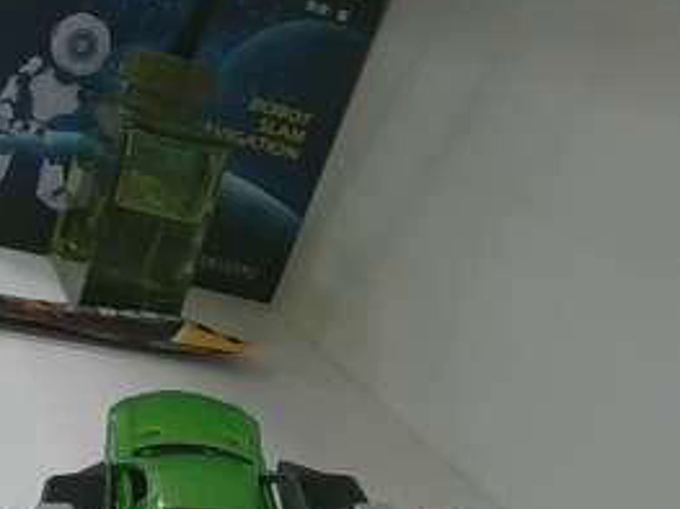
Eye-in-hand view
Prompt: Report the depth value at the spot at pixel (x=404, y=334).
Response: 17.6 inches

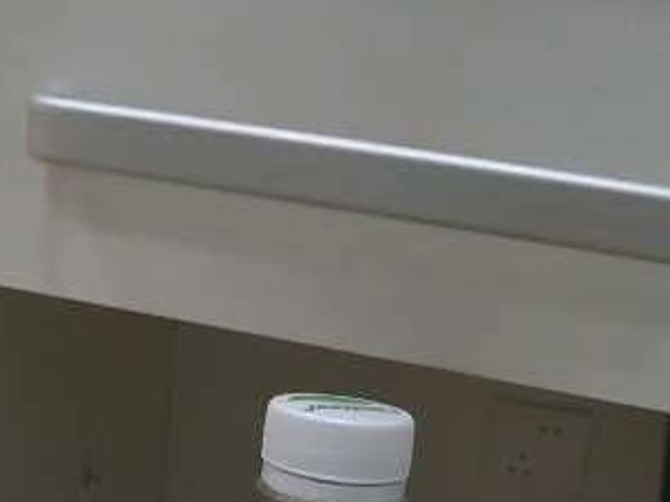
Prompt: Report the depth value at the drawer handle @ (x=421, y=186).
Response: 9.8 inches

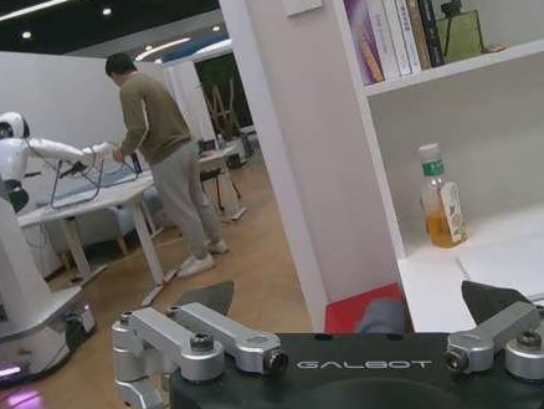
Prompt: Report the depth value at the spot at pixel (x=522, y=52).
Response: 31.8 inches

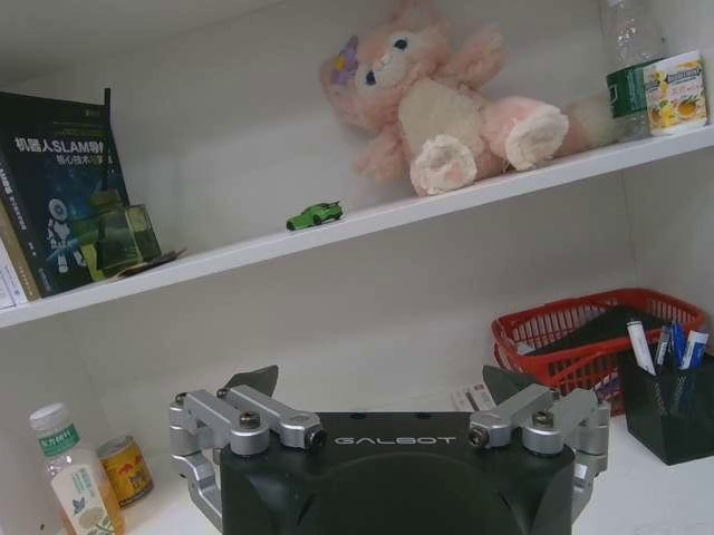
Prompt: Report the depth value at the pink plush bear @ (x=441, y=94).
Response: 22.0 inches

